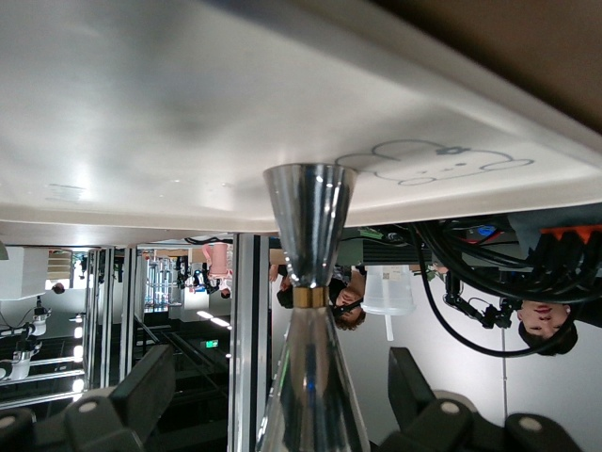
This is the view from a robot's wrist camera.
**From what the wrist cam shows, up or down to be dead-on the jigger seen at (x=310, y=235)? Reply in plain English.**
Up, as the camera sees it.

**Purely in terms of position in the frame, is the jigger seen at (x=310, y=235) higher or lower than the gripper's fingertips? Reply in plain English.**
In the frame, the jigger seen at (x=310, y=235) appears higher than the gripper's fingertips.

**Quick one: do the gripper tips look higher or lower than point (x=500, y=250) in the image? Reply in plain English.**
In the image, the gripper tips appear lower than point (x=500, y=250).

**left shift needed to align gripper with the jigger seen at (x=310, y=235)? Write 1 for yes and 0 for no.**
0

